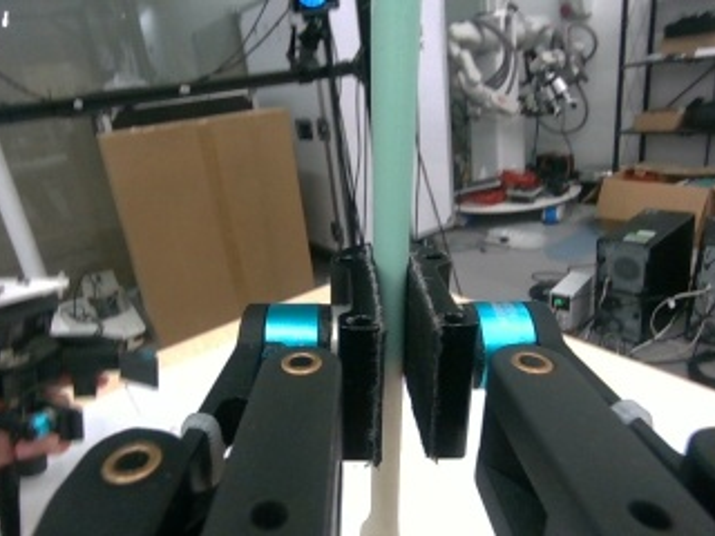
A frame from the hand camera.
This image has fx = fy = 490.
Tell me how far into the scene pixel (231,177) sits, measured from the camera. (Unit: metres)
2.06 metres
Range to pixel (666,106)? (Unit: metres)
3.07 metres
How far is pixel (77,389) from where the picture was taken? (Unit: metres)
0.38 metres
